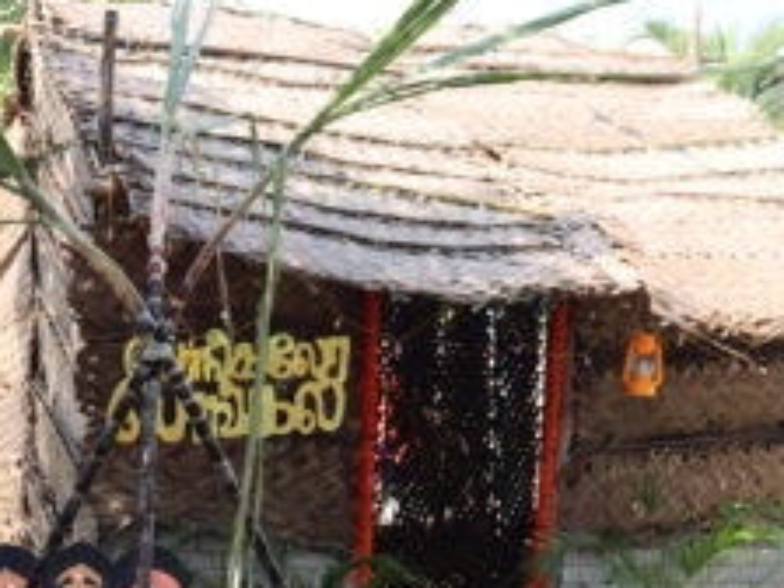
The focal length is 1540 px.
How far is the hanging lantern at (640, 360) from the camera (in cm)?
702.7
